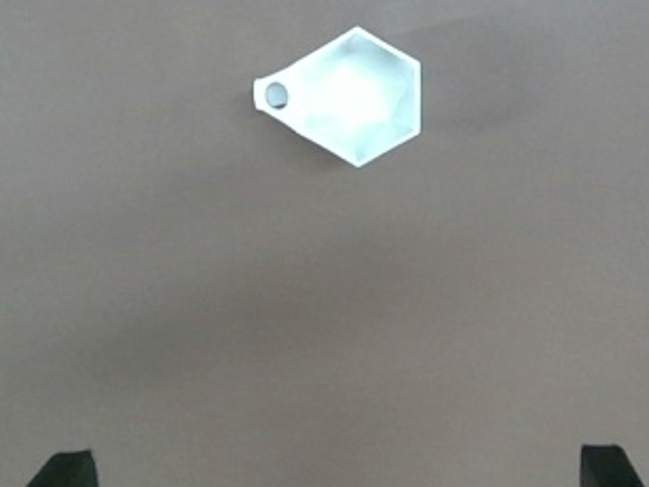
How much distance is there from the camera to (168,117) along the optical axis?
629mm

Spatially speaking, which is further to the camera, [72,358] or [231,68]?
[72,358]

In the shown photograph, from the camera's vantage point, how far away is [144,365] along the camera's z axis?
68.5 centimetres

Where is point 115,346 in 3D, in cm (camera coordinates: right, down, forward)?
(-16.6, 8.1, 68.4)

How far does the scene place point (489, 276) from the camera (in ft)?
2.064

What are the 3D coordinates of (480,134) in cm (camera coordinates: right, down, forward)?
(11.7, -8.2, 60.1)

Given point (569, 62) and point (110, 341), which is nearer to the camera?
point (569, 62)

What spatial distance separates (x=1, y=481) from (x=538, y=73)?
554 millimetres

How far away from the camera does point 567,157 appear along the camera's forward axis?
23.50 inches

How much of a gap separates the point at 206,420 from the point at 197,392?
0.96 inches

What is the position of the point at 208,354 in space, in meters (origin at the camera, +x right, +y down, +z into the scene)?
(-0.091, 0.087, 0.675)

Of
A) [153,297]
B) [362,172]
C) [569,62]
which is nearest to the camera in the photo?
[569,62]

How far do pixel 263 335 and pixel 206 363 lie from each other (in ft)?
0.173

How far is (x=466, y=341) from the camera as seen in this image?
2.118ft

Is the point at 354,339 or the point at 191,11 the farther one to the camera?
the point at 354,339

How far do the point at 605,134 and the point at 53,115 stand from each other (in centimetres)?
41.9

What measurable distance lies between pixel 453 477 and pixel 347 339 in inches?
5.68

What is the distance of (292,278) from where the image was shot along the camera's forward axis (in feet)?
2.132

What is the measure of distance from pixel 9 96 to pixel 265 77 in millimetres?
199

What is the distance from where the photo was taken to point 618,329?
627 mm

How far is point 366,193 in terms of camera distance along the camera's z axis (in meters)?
0.624

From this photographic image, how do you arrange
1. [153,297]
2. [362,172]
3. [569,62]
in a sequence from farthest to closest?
[153,297] → [362,172] → [569,62]

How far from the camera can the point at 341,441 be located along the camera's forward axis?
2.234 ft
